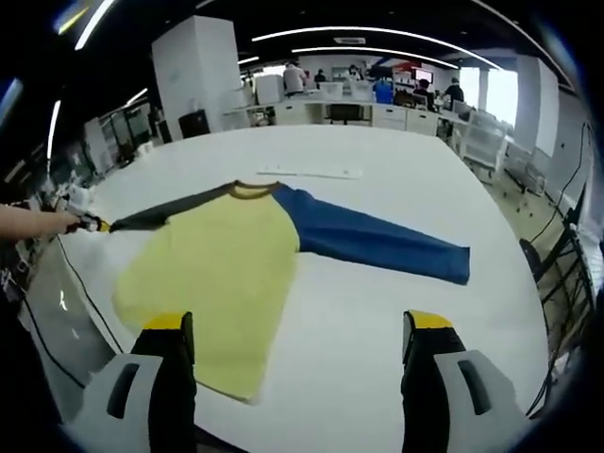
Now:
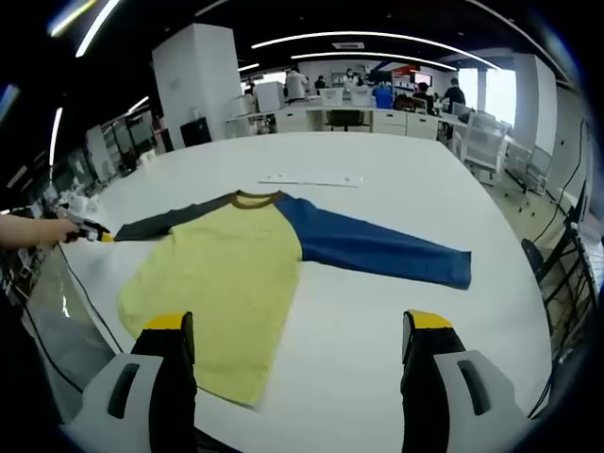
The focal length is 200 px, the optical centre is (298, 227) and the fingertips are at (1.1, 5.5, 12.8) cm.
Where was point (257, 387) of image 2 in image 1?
[254, 380]
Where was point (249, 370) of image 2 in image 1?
[245, 363]
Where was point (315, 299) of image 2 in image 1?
[313, 291]
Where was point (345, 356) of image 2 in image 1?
[343, 349]
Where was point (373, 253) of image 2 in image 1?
[371, 246]
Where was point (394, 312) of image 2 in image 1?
[391, 306]
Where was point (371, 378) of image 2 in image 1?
[368, 373]
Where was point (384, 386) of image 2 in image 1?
[382, 381]
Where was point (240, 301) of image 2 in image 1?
[237, 292]
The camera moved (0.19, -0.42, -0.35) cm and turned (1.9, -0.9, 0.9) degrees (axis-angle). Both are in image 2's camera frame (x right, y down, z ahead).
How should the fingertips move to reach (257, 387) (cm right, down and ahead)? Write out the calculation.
Match in image 1: (254, 380)
Lens distortion: too large to triangulate
Estimated depth ≈ 17.2 cm
Right of the camera ≈ -4.6 cm
Down from the camera ≈ 18.5 cm
Offset = (right, down, depth) − fingertips = (-4.6, 18.5, 17.2) − (1.1, 5.5, 12.8) = (-5.7, 13.0, 4.4) cm
Is that point where the fingertips would close? no
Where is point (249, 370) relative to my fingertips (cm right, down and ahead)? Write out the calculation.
Match in image 1: (245, 363)
Lens distortion: too large to triangulate
Estimated depth ≈ 19.0 cm
Right of the camera ≈ -5.8 cm
Down from the camera ≈ 17.2 cm
Offset = (right, down, depth) − fingertips = (-5.8, 17.2, 19.0) − (1.1, 5.5, 12.8) = (-6.9, 11.7, 6.2) cm
Is that point where the fingertips would close? no
